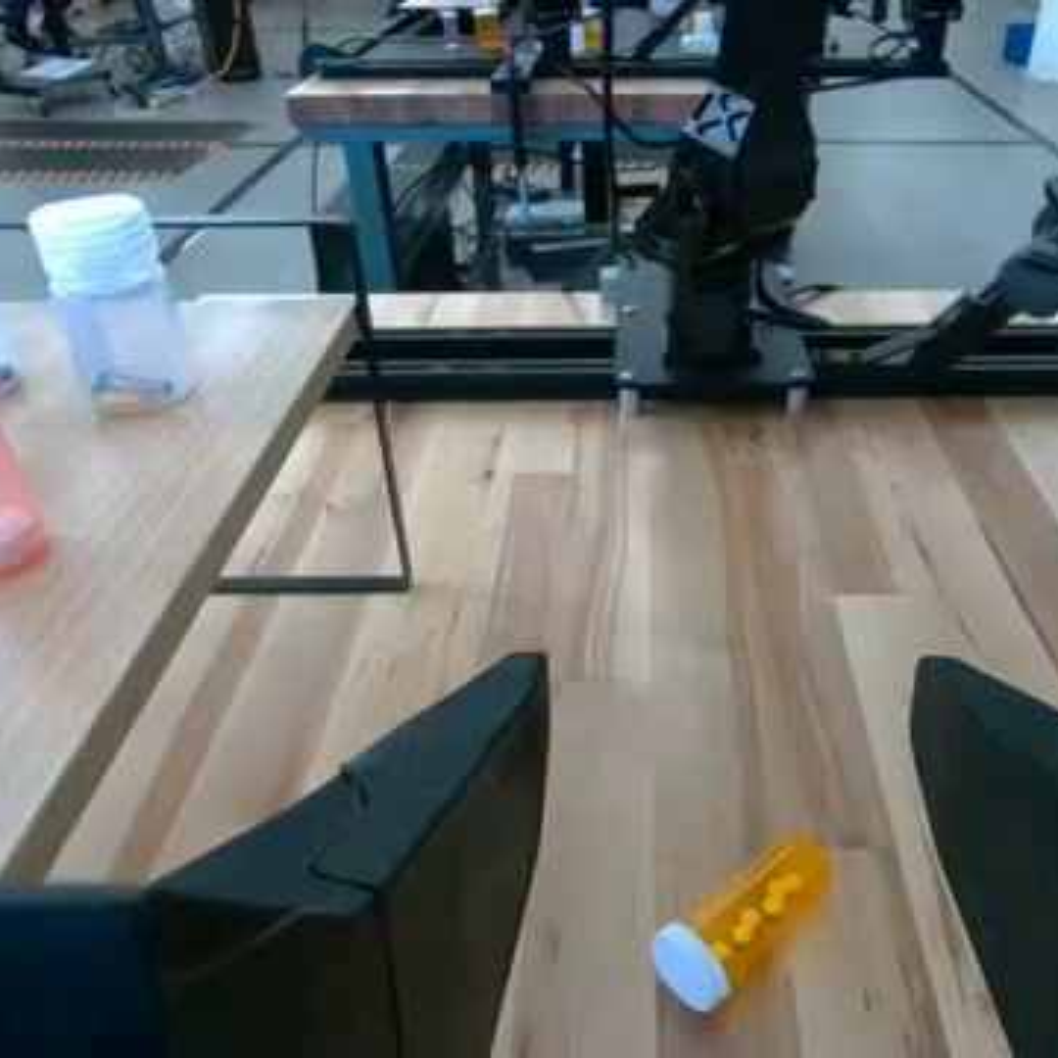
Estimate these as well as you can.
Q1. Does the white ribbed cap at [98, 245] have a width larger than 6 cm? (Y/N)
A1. N

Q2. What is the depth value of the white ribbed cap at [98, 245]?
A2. about 287 mm

